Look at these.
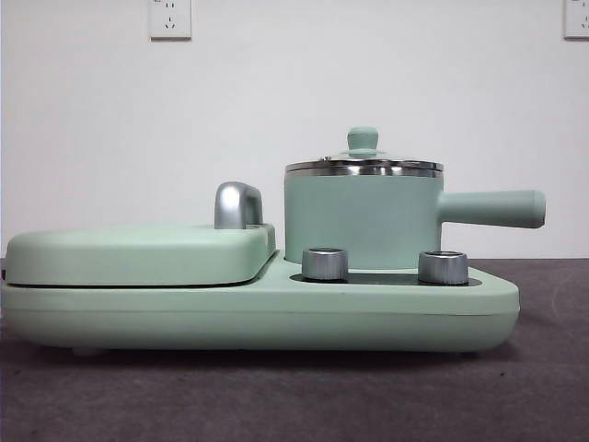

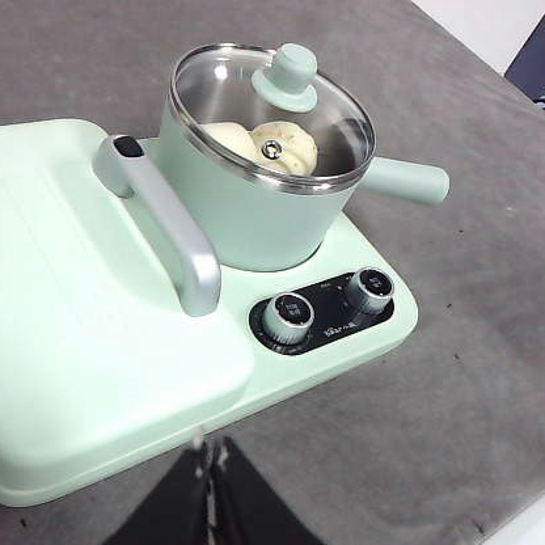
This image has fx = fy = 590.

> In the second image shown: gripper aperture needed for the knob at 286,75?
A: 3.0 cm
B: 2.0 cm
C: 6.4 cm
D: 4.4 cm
D
